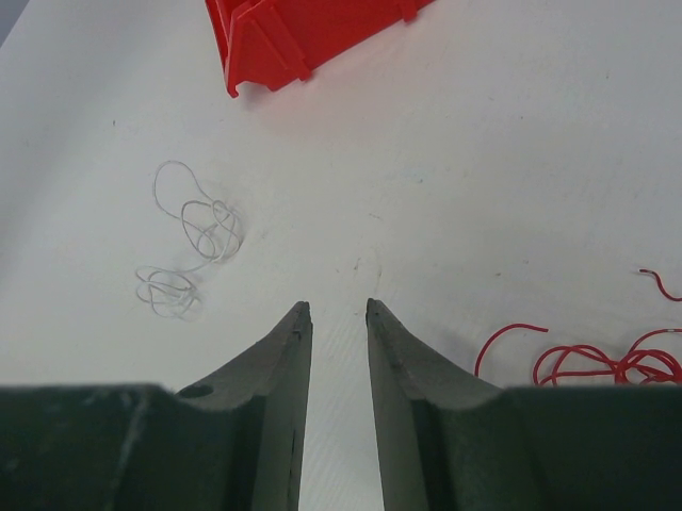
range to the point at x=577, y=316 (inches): 8.5
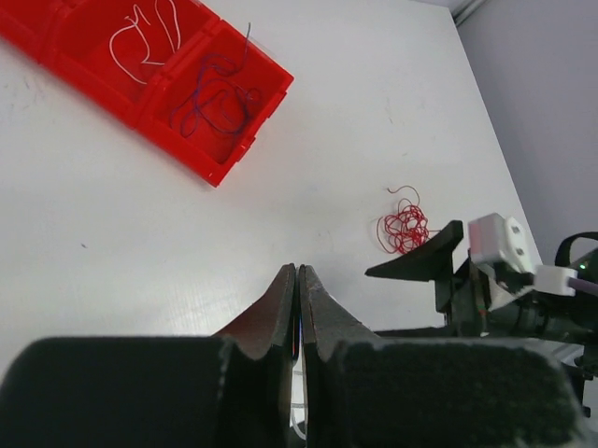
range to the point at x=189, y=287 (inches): 17.7
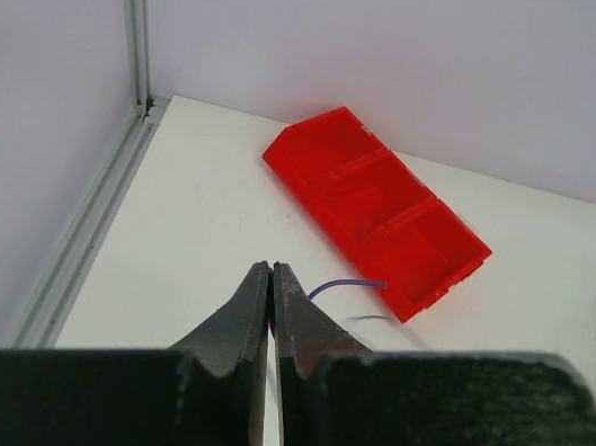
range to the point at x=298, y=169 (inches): 31.2
